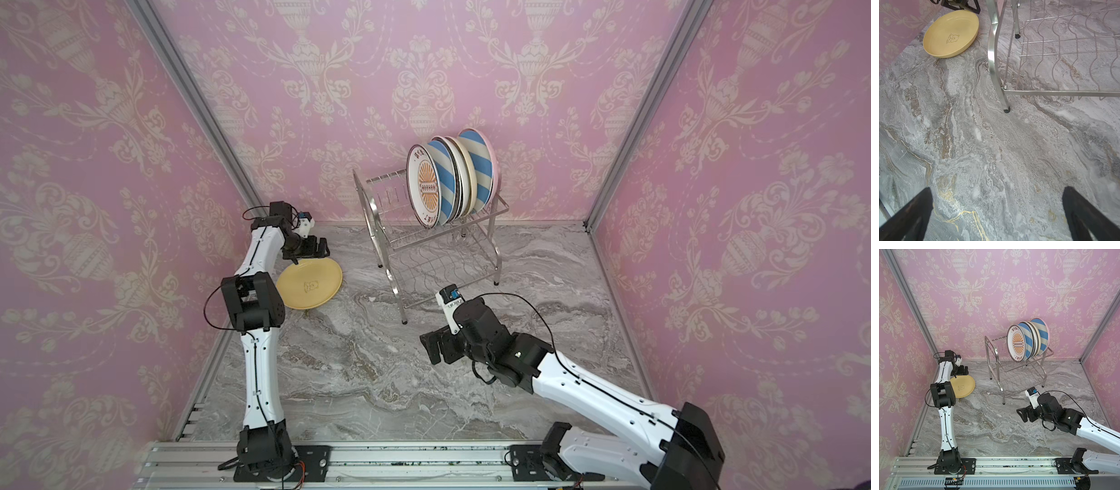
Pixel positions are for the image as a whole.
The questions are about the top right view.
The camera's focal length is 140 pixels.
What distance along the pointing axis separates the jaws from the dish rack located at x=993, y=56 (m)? Close to 0.169 m.
